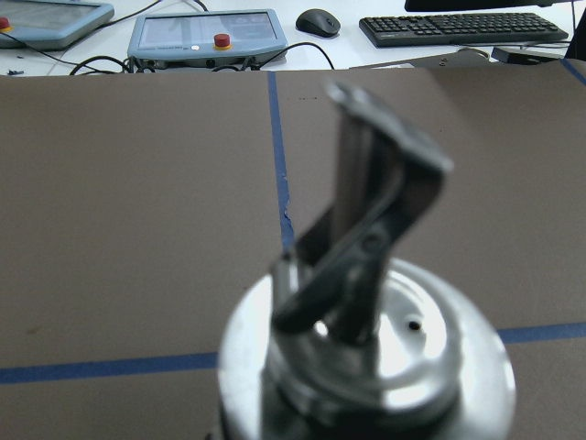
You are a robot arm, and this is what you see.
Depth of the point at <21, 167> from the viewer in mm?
About 388 millimetres
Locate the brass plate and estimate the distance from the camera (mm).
Not in the image
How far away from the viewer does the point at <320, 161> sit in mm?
About 405 millimetres
